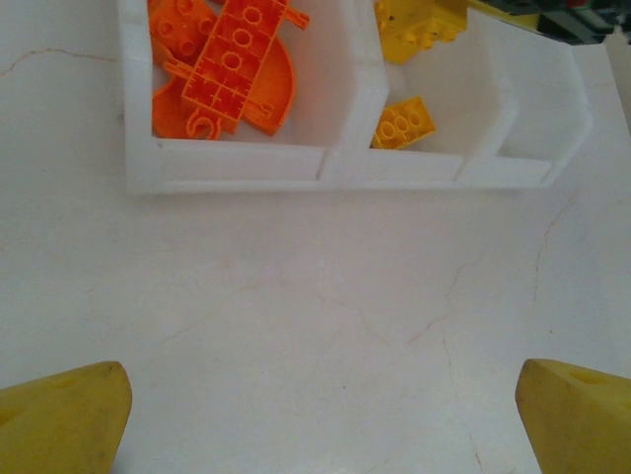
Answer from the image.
The distance from the camera to the bins at <345, 168> comes out to 23.2 cm.
The distance from the camera to the surface at <171, 25> is 20.5 cm.
From the camera's viewpoint, the farther of the surface at <149, 74> and the surface at <557, 27> is the surface at <557, 27>.
Between the surface at <15, 275> and the surface at <610, 167>, the lens is nearest to the surface at <15, 275>.
From the viewpoint of this photo, the surface at <27, 37> is 20.0 cm away.
The depth of the surface at <553, 115> is 34.8 cm.
The bins at <345, 168> and the surface at <171, 25> are 12.2 cm apart.
